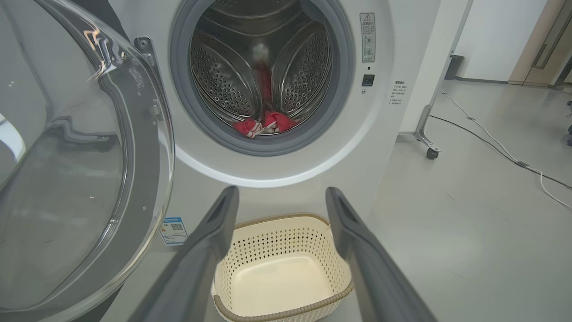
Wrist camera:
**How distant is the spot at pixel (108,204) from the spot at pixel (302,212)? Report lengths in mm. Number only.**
384

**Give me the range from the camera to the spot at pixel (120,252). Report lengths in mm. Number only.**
238

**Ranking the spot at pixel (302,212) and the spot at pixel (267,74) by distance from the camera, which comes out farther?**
spot at pixel (267,74)

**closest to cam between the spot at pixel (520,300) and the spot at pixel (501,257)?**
spot at pixel (520,300)

